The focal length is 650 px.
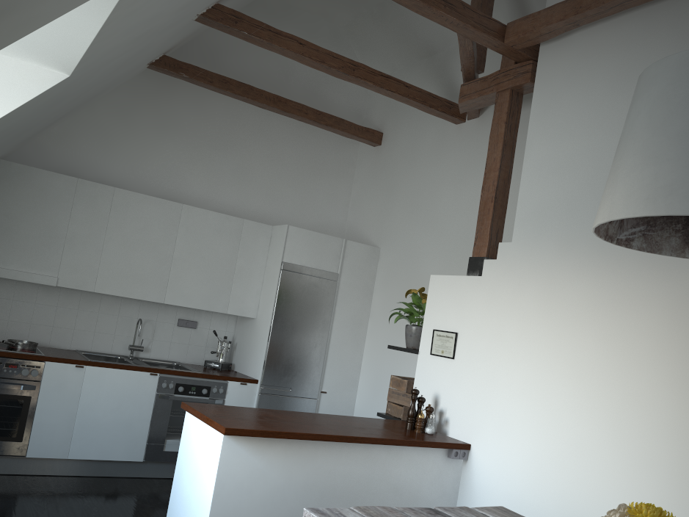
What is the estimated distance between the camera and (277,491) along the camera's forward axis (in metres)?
3.48

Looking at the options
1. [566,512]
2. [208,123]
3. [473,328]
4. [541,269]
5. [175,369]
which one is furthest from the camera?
[208,123]

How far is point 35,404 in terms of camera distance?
4931mm

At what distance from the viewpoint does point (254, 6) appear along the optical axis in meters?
6.69

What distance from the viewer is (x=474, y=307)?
14.3 feet

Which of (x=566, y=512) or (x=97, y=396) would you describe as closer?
(x=566, y=512)

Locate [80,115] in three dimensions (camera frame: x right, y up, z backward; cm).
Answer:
(-236, 127, -581)

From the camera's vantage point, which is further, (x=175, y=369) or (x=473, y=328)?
(x=175, y=369)

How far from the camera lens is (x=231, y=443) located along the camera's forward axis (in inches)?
131

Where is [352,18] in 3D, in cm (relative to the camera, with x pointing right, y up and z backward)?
(9, 256, -699)

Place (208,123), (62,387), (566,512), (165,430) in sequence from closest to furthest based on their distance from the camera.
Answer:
1. (566,512)
2. (62,387)
3. (165,430)
4. (208,123)

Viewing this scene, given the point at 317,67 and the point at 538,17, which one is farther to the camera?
the point at 317,67

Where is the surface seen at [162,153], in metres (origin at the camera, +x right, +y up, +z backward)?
(-1.73, 0.99, -6.19)

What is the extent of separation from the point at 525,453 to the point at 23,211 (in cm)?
414

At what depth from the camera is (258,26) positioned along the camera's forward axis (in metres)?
4.80

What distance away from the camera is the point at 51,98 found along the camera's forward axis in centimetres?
384

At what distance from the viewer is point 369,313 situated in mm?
6519

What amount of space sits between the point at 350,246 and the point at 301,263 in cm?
57

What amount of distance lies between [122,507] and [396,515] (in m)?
2.69

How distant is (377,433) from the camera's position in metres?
3.92

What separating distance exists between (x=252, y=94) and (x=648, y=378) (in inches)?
172

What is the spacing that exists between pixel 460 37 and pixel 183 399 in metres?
3.59

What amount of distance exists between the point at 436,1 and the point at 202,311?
12.3ft
